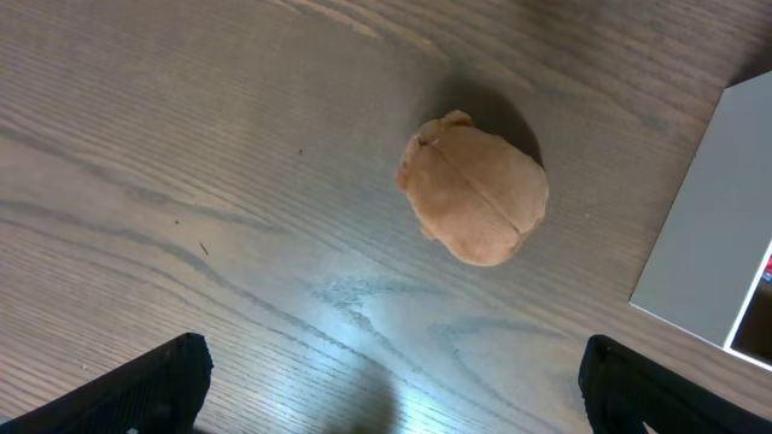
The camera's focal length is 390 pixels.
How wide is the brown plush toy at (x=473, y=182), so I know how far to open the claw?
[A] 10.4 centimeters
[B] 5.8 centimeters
A

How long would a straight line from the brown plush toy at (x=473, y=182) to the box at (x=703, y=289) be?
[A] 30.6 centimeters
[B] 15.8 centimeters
B

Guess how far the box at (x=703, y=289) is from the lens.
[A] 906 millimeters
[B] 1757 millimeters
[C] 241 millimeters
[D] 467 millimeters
C

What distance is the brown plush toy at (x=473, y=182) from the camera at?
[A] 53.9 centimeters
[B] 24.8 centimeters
B

